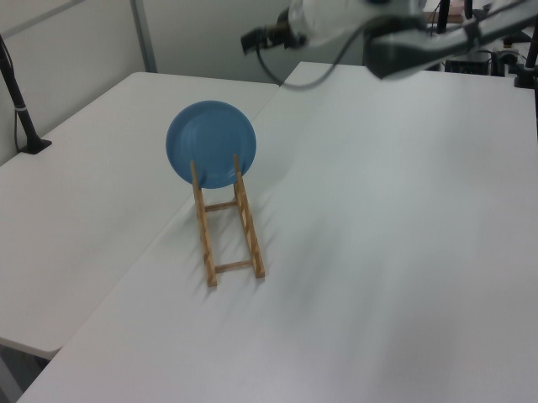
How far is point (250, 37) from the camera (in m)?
0.916
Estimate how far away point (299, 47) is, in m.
0.893
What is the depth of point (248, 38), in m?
0.923
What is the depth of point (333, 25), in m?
0.766
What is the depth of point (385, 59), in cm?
80.0
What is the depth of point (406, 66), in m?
0.792
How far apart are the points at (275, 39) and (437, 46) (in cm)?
28.0
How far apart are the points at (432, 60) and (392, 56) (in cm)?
6.4
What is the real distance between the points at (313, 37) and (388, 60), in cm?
12.6
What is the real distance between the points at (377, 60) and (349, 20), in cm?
9.8
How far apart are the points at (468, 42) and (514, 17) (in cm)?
7.0
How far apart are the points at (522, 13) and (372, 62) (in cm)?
22.6
